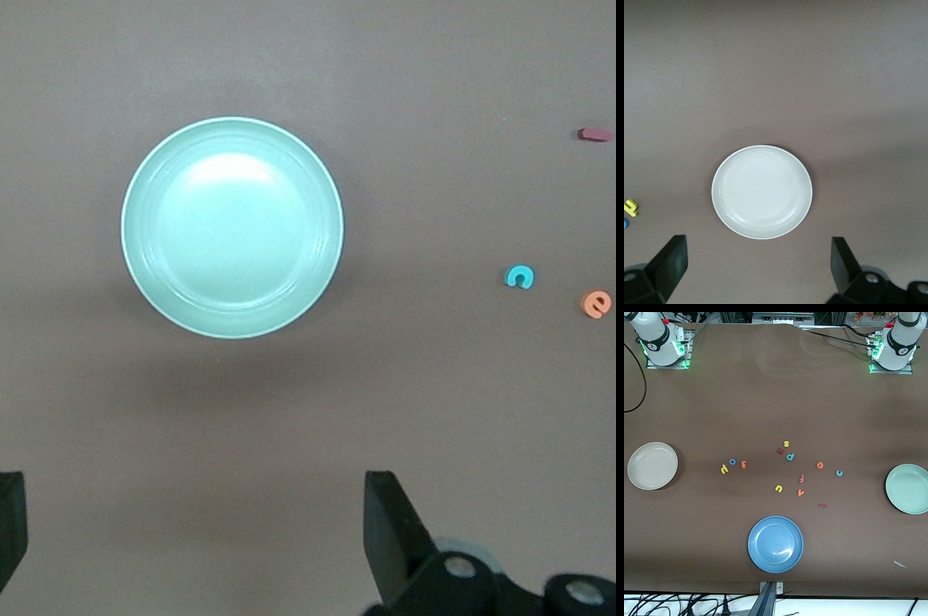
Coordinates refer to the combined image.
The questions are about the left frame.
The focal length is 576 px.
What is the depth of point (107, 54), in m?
0.509
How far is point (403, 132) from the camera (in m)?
0.522
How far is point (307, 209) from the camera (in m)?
0.523
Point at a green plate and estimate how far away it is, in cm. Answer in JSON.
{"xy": [232, 228], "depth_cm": 53.0}
